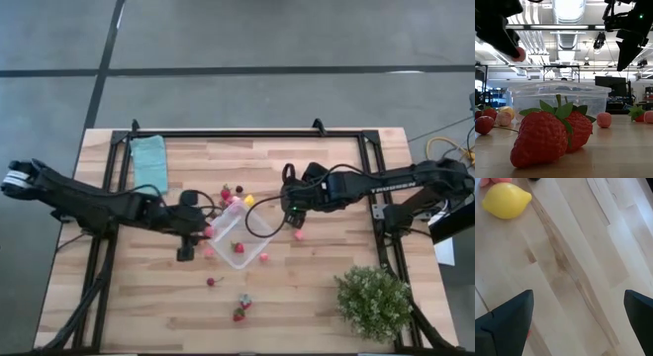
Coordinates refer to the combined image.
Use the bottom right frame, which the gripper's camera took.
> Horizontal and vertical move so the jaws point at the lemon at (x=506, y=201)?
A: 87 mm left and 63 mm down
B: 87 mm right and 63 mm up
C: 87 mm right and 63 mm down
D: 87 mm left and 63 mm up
D
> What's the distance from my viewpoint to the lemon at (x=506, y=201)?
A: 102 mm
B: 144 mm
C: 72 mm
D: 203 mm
D
